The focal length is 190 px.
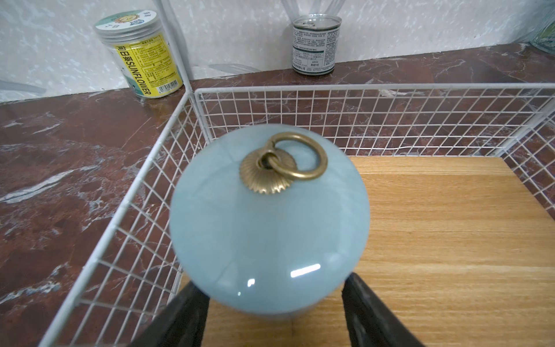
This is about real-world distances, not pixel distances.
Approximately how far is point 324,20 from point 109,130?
0.344 m

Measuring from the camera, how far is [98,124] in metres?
0.268

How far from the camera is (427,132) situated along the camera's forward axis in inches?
9.44

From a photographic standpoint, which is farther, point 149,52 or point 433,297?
point 149,52

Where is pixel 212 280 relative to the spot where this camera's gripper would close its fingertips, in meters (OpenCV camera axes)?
(-0.019, -0.021, -0.038)

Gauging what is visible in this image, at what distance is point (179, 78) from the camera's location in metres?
0.310

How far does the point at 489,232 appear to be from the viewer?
153 millimetres

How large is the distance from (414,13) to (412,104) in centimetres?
20.1

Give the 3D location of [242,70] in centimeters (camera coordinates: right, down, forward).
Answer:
(-6.3, -17.8, 36.2)

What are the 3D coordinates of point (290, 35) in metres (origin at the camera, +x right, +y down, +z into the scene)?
(0.024, -0.224, 0.338)

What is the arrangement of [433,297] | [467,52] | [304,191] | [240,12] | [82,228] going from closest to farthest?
[304,191]
[433,297]
[82,228]
[240,12]
[467,52]

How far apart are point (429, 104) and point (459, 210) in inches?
6.75

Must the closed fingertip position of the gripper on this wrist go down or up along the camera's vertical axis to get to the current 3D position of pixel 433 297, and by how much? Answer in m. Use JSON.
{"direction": "down", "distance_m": 0.027}

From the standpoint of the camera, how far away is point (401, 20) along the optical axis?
1.155 feet

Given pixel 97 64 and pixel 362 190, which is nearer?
pixel 362 190

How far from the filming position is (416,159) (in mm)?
199

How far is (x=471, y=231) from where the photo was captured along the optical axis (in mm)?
154

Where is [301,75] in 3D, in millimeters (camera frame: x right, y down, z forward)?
(43, -155, 330)

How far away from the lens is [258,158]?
0.076 meters

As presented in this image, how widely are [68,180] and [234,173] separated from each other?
251 millimetres

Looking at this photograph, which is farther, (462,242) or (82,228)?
(82,228)

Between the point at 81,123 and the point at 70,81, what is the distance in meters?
0.123

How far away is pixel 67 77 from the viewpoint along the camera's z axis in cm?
32.4

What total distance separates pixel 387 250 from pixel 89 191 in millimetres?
288

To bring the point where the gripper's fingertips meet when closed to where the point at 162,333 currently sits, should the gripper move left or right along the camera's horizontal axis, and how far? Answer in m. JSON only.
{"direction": "left", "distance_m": 0.036}

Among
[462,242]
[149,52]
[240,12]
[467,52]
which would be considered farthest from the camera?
[467,52]

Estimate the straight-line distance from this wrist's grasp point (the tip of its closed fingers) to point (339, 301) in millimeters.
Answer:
61
